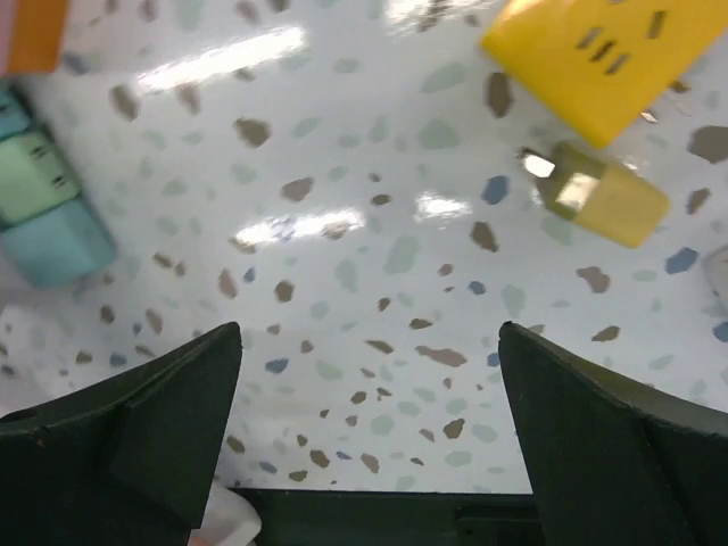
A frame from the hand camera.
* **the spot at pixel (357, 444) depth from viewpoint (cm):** 33.0
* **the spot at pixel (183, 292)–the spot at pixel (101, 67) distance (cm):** 14.0
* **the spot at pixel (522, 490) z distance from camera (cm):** 31.6
